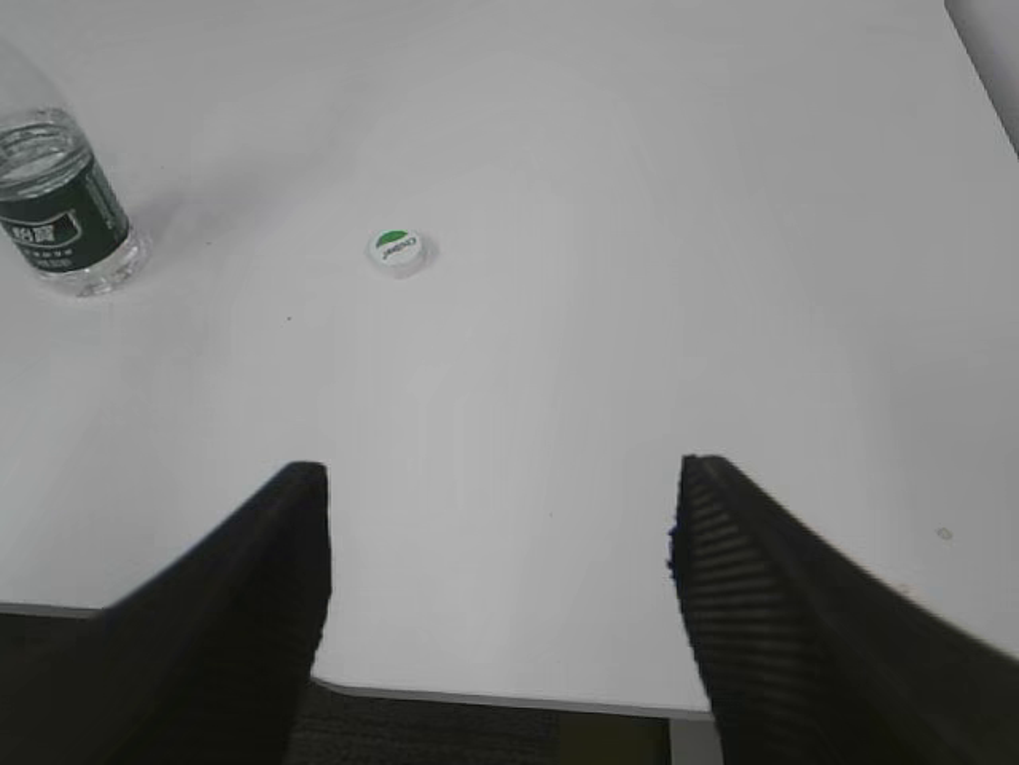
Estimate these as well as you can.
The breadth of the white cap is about 34mm.
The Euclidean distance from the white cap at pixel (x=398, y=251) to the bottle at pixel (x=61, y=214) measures 174mm.
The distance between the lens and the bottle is 402mm.
